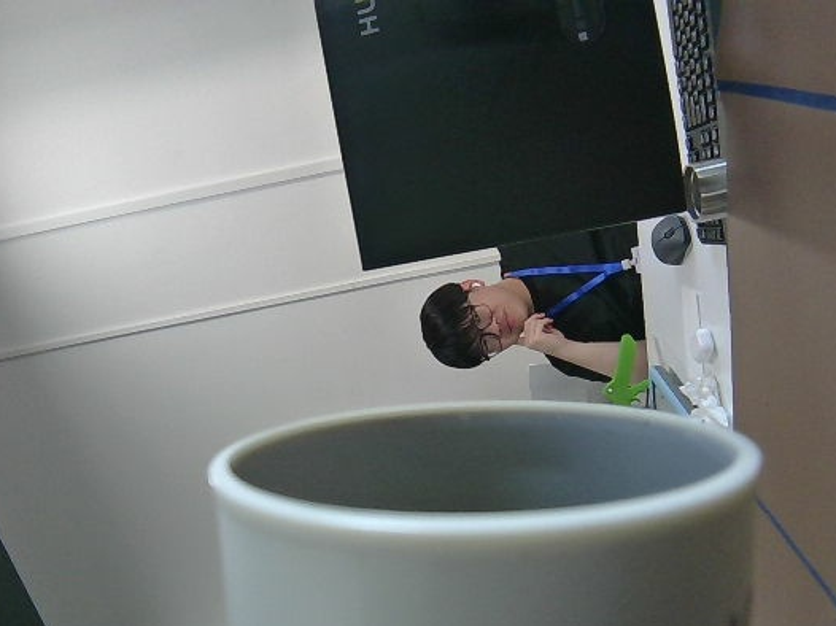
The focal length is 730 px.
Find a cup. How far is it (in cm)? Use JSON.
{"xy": [466, 580], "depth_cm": 8.5}
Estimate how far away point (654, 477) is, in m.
0.139
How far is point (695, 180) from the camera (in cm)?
71.4
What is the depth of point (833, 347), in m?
0.541
